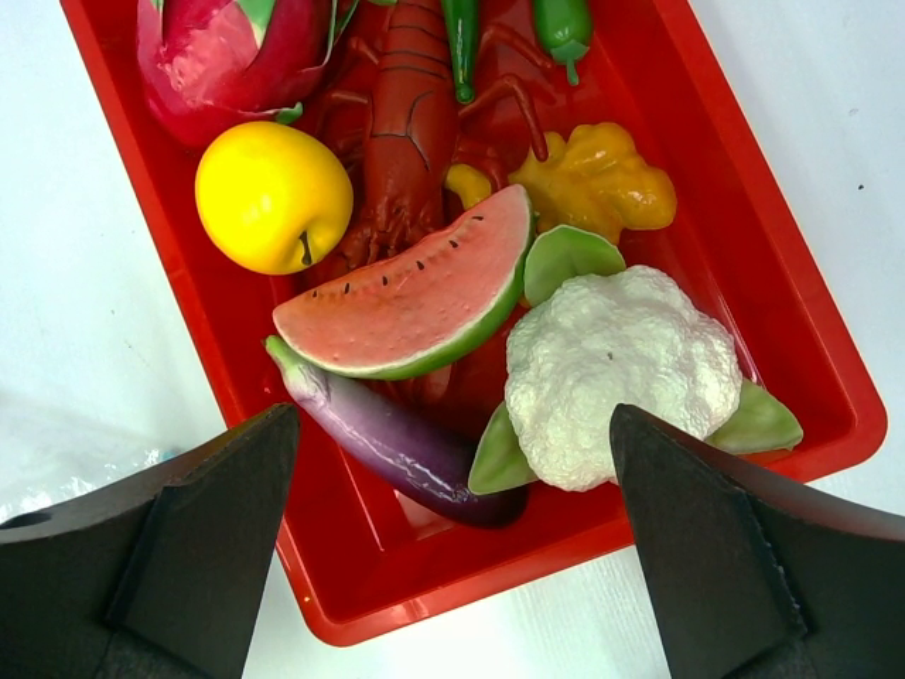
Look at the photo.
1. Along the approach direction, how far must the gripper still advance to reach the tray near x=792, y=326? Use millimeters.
Roughly 89 mm ahead of the tips.
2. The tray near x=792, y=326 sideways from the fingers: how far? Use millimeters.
Roughly 157 mm right.
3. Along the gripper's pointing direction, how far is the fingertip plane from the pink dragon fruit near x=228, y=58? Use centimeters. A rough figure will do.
I'd say 22 cm.
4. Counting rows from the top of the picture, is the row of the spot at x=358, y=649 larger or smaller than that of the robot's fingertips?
The row number is larger for the spot at x=358, y=649.
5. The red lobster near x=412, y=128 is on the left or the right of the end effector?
Easy: left.
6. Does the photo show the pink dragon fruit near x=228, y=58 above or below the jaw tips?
The pink dragon fruit near x=228, y=58 appears above the jaw tips in the photo.
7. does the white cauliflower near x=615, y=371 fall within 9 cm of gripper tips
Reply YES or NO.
NO
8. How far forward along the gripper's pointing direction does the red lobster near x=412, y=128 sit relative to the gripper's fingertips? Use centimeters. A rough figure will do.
20 cm in the pointing direction.
